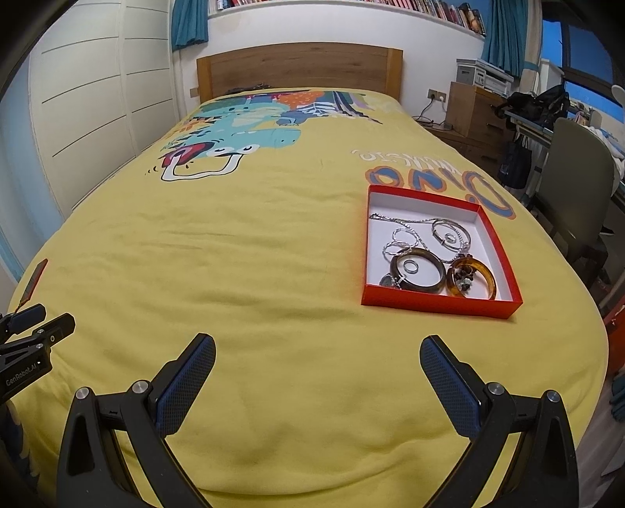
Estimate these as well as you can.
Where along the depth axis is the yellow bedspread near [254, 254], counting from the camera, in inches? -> Approximately 12.0 inches
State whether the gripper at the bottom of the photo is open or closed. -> Open
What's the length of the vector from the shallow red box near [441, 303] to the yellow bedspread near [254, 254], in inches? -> Approximately 9.2 inches
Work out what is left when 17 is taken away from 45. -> Taking 17 away from 45 leaves 28.
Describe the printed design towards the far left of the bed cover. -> It has a colourful cartoon print, mostly light blue, with a white shape outlined in black.
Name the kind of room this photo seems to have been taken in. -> A bedroom
